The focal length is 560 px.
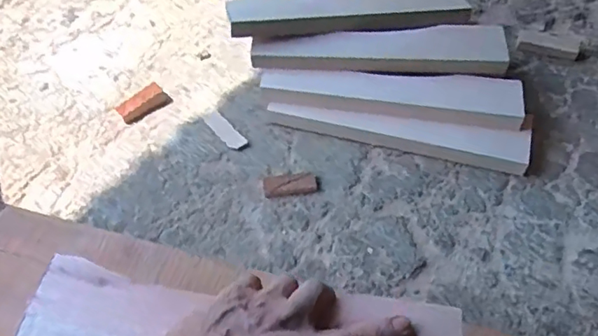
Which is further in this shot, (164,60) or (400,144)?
(164,60)

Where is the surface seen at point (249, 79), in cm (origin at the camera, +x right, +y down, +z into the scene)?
(-7.0, -12.5, 78.8)

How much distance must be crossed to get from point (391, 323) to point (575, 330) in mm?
267

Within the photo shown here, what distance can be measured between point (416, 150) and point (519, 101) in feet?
0.453

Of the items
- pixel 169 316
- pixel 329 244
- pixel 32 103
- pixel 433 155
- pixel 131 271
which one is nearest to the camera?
pixel 169 316

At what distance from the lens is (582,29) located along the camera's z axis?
838 millimetres

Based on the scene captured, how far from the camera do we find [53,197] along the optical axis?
2.238ft

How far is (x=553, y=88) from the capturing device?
766 mm

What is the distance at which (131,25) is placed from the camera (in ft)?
2.871

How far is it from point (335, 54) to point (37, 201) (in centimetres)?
41.8

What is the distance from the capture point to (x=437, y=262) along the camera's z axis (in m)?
0.613

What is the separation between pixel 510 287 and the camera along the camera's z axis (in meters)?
0.592

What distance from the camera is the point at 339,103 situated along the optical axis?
0.738m

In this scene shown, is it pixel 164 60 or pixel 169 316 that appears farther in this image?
pixel 164 60

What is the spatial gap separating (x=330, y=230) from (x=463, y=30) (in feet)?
1.053

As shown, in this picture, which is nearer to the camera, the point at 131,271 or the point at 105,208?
the point at 131,271

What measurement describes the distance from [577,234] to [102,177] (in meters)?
0.564

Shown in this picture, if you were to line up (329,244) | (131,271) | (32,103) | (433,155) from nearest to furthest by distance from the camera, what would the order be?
(131,271)
(329,244)
(433,155)
(32,103)

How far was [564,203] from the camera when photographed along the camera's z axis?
2.143ft

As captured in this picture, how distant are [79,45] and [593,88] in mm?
747

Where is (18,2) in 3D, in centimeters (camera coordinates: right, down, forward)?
(-45.8, -27.0, 91.4)

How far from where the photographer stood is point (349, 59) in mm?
748

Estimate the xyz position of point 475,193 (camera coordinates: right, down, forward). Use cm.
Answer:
(21.0, 3.0, 66.5)
